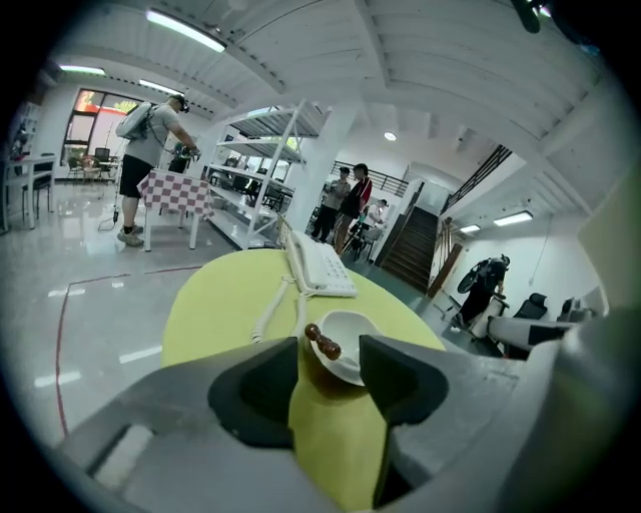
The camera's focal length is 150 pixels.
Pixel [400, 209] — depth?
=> 284.3cm
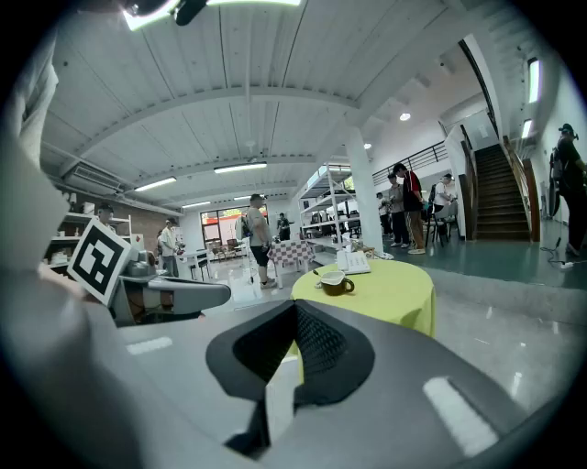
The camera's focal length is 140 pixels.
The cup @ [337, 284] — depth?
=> 46.1cm
